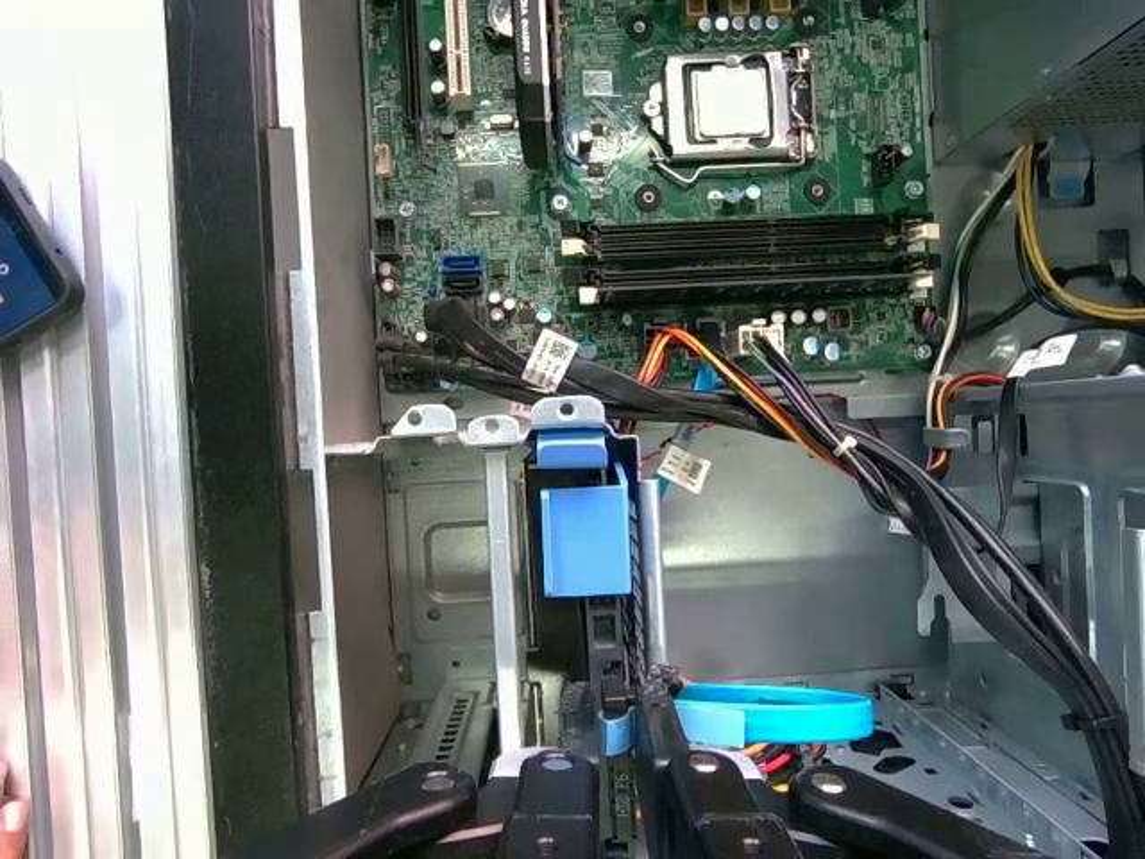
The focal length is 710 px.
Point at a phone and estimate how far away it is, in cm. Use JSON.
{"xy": [42, 287], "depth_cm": 30.7}
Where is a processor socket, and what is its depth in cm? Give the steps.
Location: (729, 111)
Opposite edges: (647, 117), (812, 104)
Apparent span = √((812 - 647)² + (117 - 104)²) = 166 px
Actual span ≈ 7.5 cm
Distance = focal length × actual span / apparent span = 710 × 7.5 / 166 = 32.1 cm
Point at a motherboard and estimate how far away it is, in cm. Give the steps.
Location: (605, 170)
Opposite edges: (373, 187), (925, 187)
Apparent span = 925 - 373 = 552 px
Actual span ≈ 24.5 cm
Distance = focal length × actual span / apparent span = 710 × 24.5 / 552 = 31.5 cm
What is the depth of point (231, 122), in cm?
15.0
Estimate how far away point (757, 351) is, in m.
0.281
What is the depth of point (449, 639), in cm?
32.5
